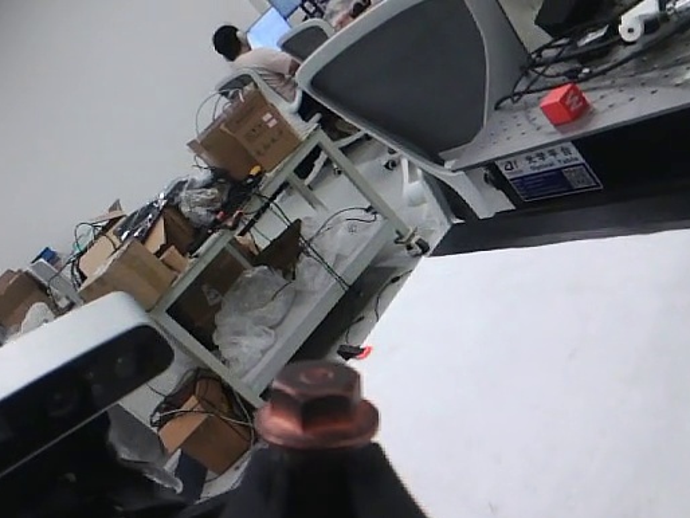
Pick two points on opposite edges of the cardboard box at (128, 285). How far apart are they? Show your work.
Real size ≈ 19.3 cm
Endpoints: (103, 264), (152, 306)
Size in the image = sqrt((152 - 103)^2 + (306 - 264)^2) = 65 px
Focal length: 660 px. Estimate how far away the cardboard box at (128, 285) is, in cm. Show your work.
Depth = focal length * real size / size in the image = 660 * 19.3 / 65 = 196.0 cm
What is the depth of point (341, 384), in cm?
9.8
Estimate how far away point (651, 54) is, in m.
0.650
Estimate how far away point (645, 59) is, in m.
0.653
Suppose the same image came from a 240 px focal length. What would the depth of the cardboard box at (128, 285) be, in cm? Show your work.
Depth = focal length * real size / size in the image = 240 * 19.3 / 65 = 71.3 cm
